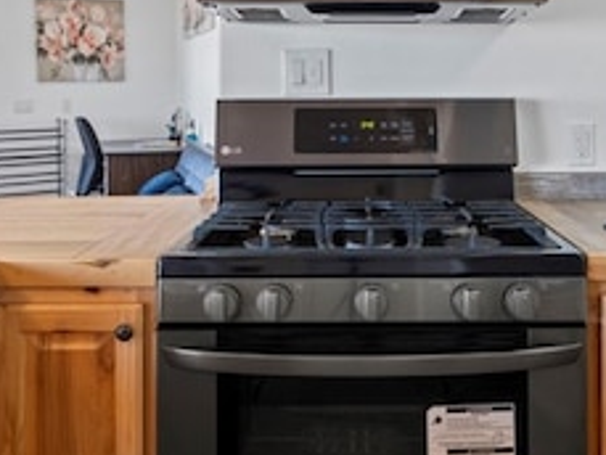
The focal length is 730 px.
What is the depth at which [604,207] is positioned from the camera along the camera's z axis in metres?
1.74

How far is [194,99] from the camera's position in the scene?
6.04 meters

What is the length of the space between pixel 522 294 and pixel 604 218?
1.65 ft

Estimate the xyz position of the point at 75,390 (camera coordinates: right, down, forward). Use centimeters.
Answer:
(-39, 27, 137)

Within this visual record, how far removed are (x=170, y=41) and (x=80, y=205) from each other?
203 inches

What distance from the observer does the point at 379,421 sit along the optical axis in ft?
4.33

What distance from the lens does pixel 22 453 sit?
4.47ft

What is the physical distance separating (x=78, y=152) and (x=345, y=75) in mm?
5155

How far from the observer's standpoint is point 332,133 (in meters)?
1.76

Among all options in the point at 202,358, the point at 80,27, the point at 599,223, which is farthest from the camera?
the point at 80,27

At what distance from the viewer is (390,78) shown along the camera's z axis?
1.83 m

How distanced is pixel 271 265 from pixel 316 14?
720 mm

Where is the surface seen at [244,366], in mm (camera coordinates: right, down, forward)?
(-91, 218, 1283)

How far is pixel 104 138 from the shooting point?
6.57m

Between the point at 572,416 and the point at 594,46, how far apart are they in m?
0.99

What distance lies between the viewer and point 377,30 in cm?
181

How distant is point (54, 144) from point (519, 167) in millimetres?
5364

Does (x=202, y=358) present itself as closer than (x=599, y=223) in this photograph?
Yes

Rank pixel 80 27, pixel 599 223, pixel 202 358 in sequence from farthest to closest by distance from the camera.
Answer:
pixel 80 27
pixel 599 223
pixel 202 358

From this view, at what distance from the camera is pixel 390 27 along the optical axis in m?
1.80

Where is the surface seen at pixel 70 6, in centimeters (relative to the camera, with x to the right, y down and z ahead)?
(-200, -195, 626)

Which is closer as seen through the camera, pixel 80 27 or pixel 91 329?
pixel 91 329
